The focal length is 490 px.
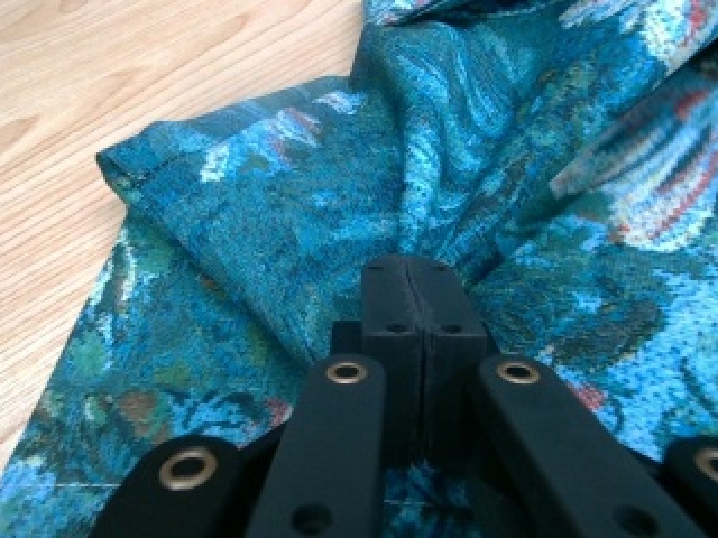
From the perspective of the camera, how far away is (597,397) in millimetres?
89

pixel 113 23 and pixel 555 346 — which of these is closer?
pixel 555 346

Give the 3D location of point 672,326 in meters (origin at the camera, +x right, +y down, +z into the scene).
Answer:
(0.061, 0.011, 0.095)

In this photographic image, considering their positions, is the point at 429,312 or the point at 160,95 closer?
the point at 429,312

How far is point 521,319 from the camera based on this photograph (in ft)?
0.320

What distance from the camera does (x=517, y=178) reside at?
0.117 m

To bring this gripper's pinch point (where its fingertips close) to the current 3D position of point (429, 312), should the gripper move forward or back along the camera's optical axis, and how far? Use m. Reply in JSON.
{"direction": "back", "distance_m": 0.032}

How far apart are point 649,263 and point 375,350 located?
2.63 inches

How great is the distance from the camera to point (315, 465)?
0.053m

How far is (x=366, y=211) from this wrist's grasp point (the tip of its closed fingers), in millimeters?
23

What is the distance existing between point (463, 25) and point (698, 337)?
0.412ft

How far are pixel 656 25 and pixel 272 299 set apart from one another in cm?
12.9

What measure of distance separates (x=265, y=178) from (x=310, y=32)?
0.281 ft

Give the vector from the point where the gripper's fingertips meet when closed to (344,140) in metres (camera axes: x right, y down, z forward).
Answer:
(-0.013, -0.044, 0.026)

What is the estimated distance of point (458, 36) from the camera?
161 millimetres

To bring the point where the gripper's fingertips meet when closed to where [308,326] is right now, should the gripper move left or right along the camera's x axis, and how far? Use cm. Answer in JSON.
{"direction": "left", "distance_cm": 1.9}

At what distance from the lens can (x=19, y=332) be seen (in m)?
0.118

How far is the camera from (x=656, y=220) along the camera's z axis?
114mm

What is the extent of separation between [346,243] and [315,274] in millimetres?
12

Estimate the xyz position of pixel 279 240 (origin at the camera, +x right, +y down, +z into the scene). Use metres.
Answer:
(-0.018, -0.006, 0.107)

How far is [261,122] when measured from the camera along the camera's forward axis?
139 millimetres

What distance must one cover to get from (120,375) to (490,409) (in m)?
0.070

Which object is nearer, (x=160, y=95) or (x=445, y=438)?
(x=445, y=438)

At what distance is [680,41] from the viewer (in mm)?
134

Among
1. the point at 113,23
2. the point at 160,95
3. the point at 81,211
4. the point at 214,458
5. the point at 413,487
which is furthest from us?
the point at 113,23

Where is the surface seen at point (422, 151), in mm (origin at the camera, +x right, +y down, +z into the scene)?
(16, -30, 123)

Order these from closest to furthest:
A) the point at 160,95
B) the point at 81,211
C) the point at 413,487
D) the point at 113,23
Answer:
1. the point at 413,487
2. the point at 81,211
3. the point at 160,95
4. the point at 113,23
